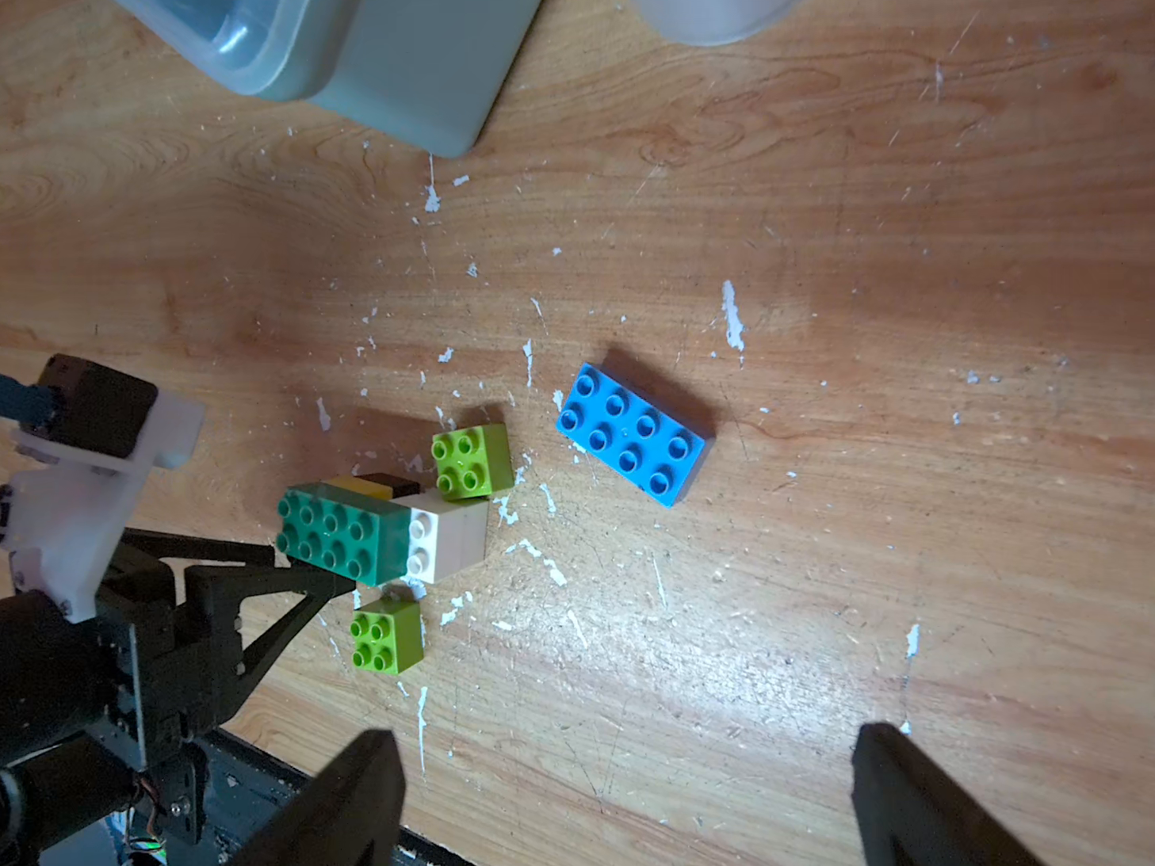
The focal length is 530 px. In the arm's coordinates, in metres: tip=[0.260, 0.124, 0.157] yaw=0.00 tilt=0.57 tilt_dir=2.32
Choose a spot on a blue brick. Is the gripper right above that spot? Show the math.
Blue brick: pixel (632, 433)
Going straight down, the gripper lands at: (765, 561)
Gap right in the picture: about -0.053 m
Gap up in the picture: about 0.050 m
Picture right, in the arm's axes = (cos(yaw), sin(yaw)) = (cos(0.00), sin(0.00)) = (1.000, 0.000)
Picture up, in the arm's axes = (-sin(yaw), cos(yaw)) = (0.000, 1.000)
Move = gap right * picture right + gap up * picture up = -0.053 * (1.000, 0.000) + 0.050 * (0.000, 1.000) = (-0.053, 0.050) m
Goal = tip + move = (0.260, 0.124) + (-0.053, 0.050) = (0.207, 0.174) m
Distance to move = sqrt((-0.053)^2 + 0.050^2) = 0.073 m
Lined up (within 0.02 m)? 0.073 >= 0.02, so no
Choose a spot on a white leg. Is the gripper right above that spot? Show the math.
White leg: pixel (454, 536)
Going straight down, the gripper lands at: (765, 561)
Gap right in the picture: about -0.147 m
Gap up in the picture: about 0.002 m
Picture right, in the arm's axes = (cos(yaw), sin(yaw)) = (cos(0.00), sin(0.00)) = (1.000, 0.000)
Picture up, in the arm's axes = (-sin(yaw), cos(yaw)) = (0.000, 1.000)
Move = gap right * picture right + gap up * picture up = -0.147 * (1.000, 0.000) + 0.002 * (0.000, 1.000) = (-0.147, 0.002) m
Goal = tip + move = (0.260, 0.124) + (-0.147, 0.002) = (0.113, 0.126) m
Distance to move = sqrt((-0.147)^2 + 0.002^2) = 0.147 m
Lined up (within 0.02 m)? 0.147 >= 0.02, so no
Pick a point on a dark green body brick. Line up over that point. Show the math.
Dark green body brick: pixel (338, 528)
Going straight down, the gripper lands at: (765, 561)
Gap right in the picture: about -0.184 m
Gap up in the picture: about 0.008 m
Picture right, in the arm's axes = (cos(yaw), sin(yaw)) = (cos(0.00), sin(0.00)) = (1.000, 0.000)
Picture up, in the arm's axes = (-sin(yaw), cos(yaw)) = (0.000, 1.000)
Move = gap right * picture right + gap up * picture up = -0.184 * (1.000, 0.000) + 0.008 * (0.000, 1.000) = (-0.184, 0.008) m
Goal = tip + move = (0.260, 0.124) + (-0.184, 0.008) = (0.076, 0.132) m
Distance to move = sqrt((-0.184)^2 + 0.008^2) = 0.184 m
Already lined up (within 0.02 m)? 0.184 >= 0.02, so no
